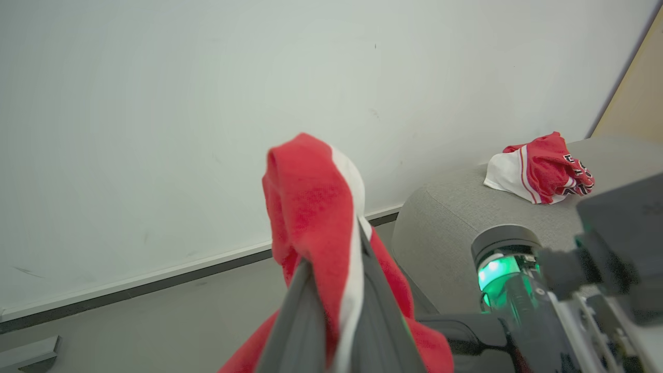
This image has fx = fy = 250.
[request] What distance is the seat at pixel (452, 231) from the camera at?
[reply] 51.7 centimeters
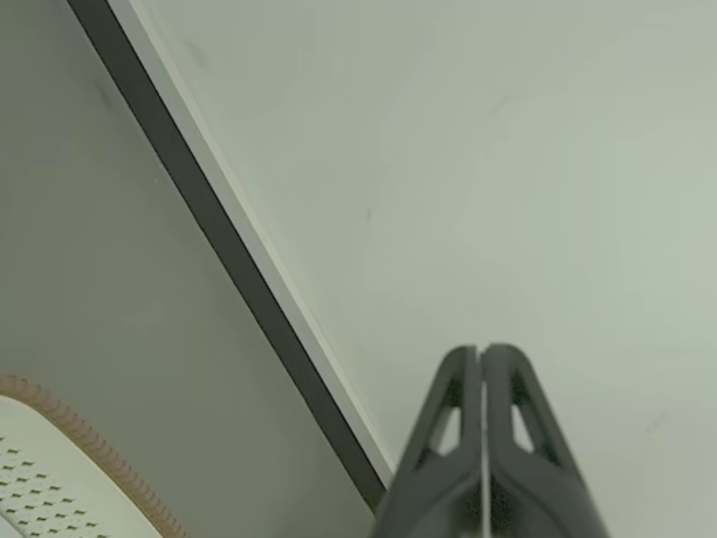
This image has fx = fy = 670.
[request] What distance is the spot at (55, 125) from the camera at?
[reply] 66.0 centimeters
